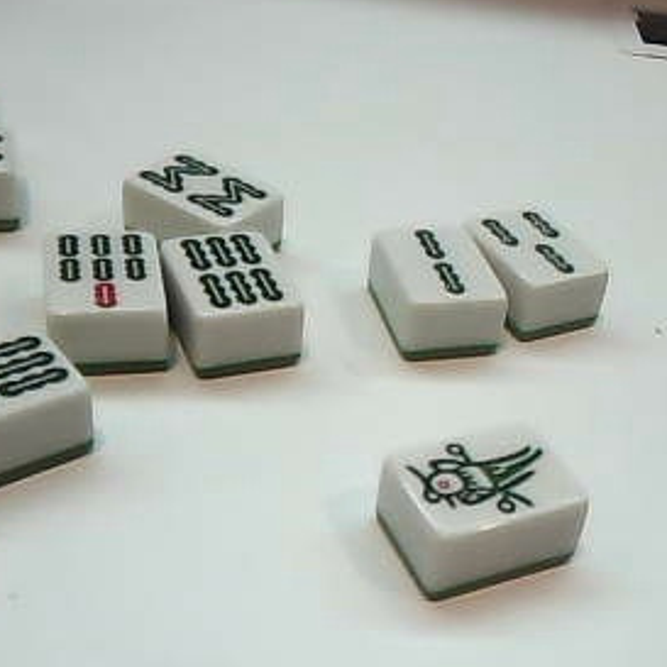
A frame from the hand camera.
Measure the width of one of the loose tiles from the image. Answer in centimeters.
5.0 cm
